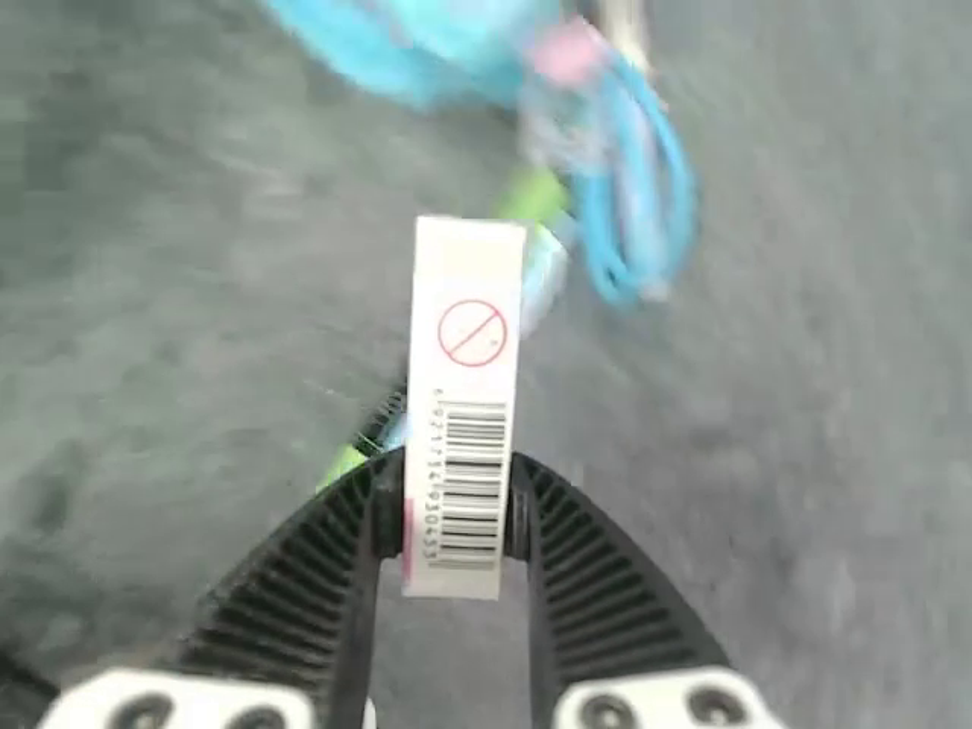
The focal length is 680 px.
Lengthwise, the white barcoded eraser comes in at around 66 millimetres.
Width-wise, the white barcoded eraser comes in at 18 millimetres.
The z-distance from the camera to the white barcoded eraser is 116 millimetres.
